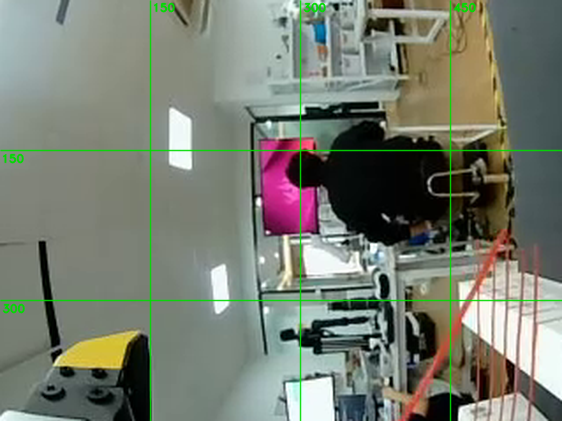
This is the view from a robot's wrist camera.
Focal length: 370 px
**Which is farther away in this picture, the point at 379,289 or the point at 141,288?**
point at 141,288

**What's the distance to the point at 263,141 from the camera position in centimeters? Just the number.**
230

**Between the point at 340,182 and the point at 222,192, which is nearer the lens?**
point at 340,182

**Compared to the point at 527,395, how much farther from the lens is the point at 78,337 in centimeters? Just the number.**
158

